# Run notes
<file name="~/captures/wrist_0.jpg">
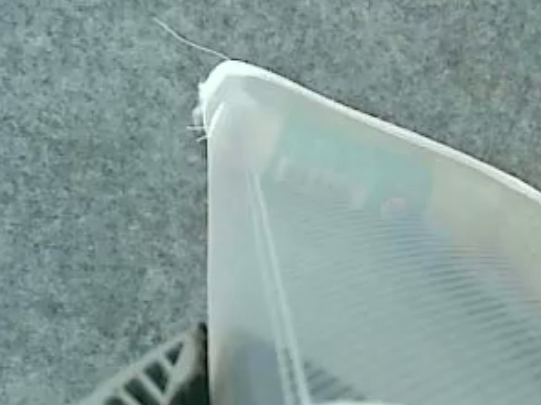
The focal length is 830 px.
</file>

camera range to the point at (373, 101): 293 mm
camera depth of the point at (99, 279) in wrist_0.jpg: 268 mm
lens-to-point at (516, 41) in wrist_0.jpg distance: 306 mm
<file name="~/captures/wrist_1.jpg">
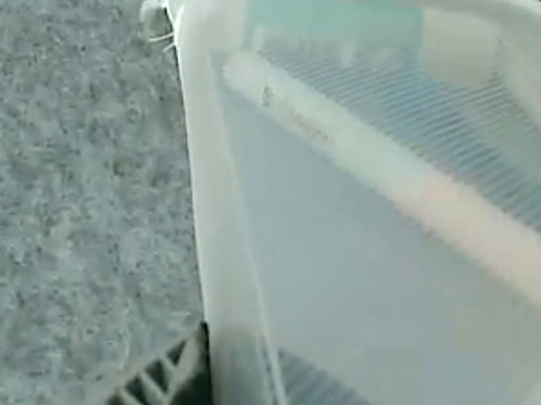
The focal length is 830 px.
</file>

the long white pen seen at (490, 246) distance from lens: 229 mm
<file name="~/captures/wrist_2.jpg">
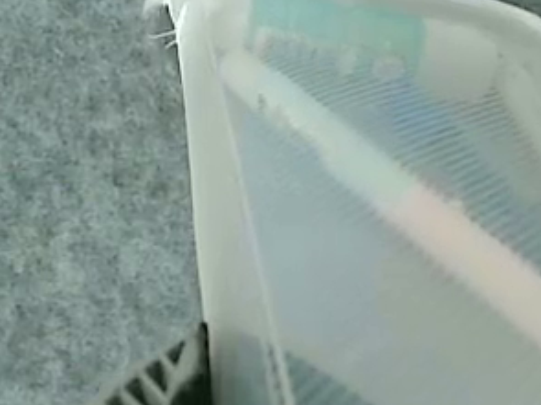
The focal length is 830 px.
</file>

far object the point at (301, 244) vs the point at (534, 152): The point at (534, 152)
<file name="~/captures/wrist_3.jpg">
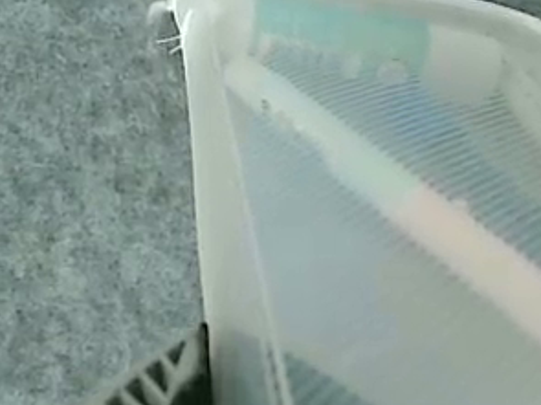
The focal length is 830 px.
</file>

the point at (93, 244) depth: 262 mm
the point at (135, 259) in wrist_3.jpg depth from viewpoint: 263 mm
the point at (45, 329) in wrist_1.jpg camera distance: 262 mm
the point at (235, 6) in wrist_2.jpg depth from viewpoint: 256 mm
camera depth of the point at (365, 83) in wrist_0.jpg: 293 mm
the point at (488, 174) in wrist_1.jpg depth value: 244 mm
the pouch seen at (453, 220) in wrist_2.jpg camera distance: 228 mm
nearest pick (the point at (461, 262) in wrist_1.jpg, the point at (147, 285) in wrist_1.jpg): The point at (461, 262) in wrist_1.jpg
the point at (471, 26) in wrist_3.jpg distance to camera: 263 mm
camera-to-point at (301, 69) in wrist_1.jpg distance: 249 mm
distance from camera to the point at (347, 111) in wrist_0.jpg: 291 mm
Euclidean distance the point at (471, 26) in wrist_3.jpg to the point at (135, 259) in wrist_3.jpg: 129 mm
